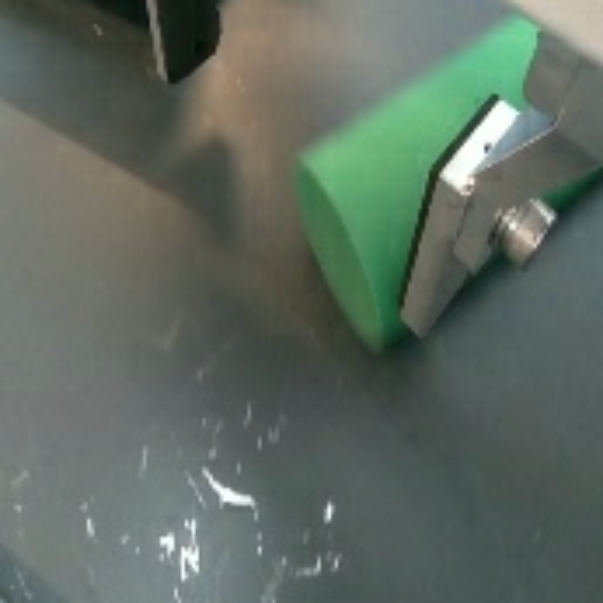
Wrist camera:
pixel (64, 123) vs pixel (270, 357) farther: pixel (64, 123)
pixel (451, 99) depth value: 0.15 m
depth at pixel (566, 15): 0.07 m
